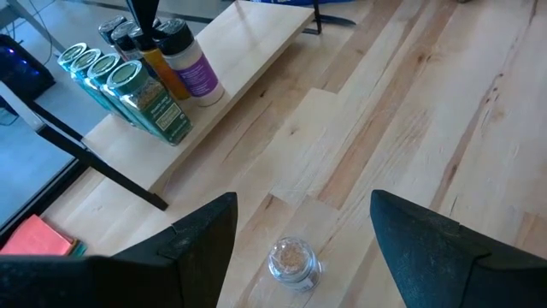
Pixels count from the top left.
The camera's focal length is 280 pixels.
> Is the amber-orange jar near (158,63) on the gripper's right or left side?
left
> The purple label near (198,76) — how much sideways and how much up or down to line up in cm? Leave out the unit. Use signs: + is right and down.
-11.3, -3.0
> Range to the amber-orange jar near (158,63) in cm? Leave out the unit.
35.9
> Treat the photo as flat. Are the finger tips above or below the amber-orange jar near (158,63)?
below
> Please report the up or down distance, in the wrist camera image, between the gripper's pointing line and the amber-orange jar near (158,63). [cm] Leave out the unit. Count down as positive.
-4.6
